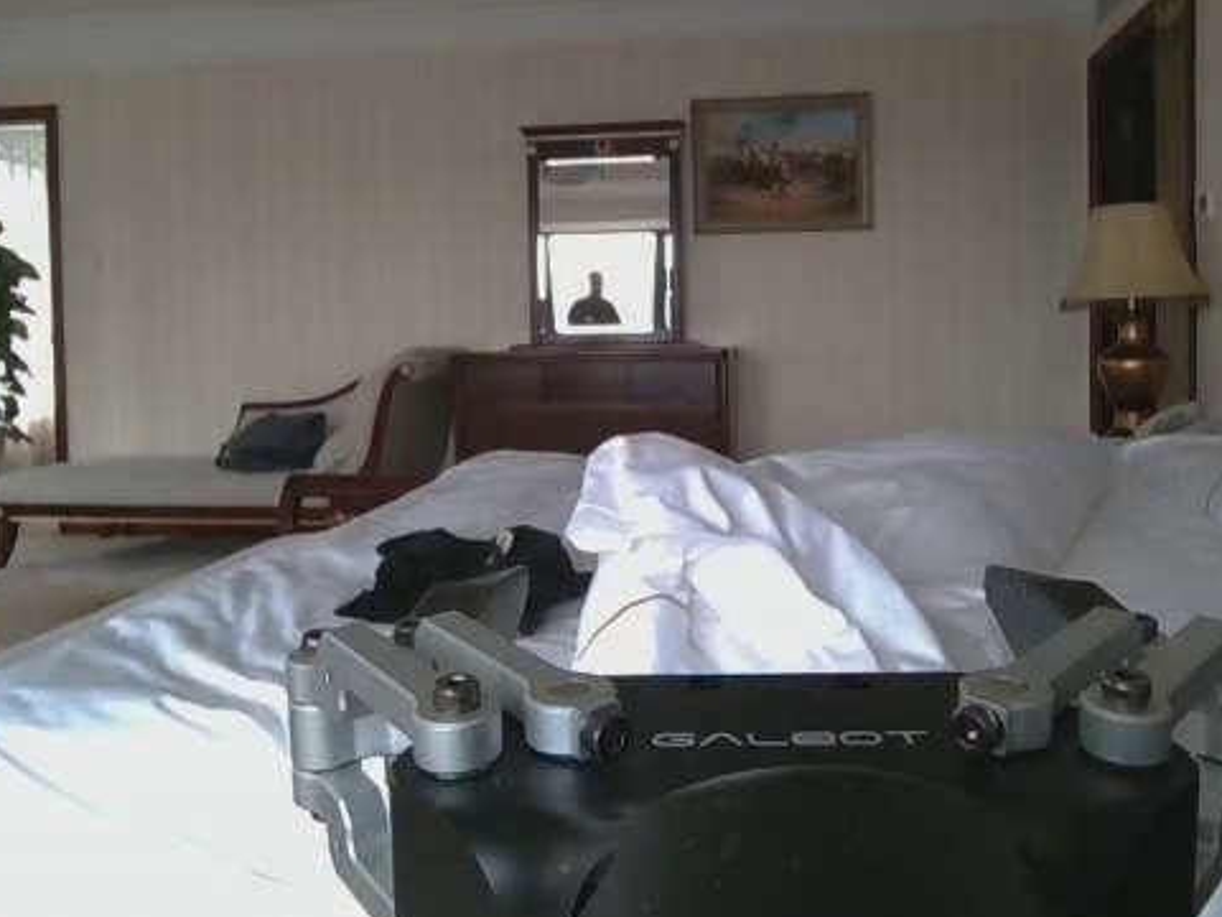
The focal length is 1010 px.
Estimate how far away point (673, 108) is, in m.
4.546
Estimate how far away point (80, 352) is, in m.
4.859
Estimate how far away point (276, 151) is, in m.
4.734
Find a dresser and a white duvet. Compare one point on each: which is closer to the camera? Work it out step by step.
Dresser: pixel (566, 401), depth ~ 414.6 cm
White duvet: pixel (92, 801), depth ~ 90.0 cm
Comparison: 90.0 < 414.6
Answer: white duvet
